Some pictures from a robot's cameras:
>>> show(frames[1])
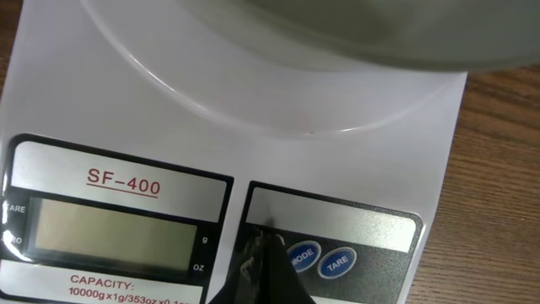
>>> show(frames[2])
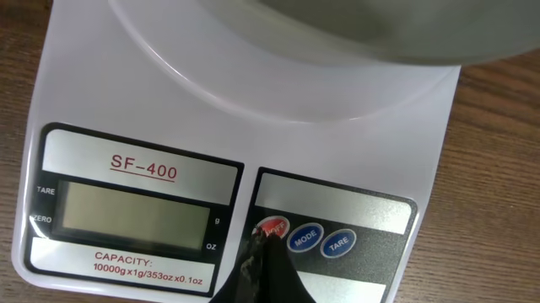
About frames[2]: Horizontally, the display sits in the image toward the left.
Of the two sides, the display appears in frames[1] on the left.
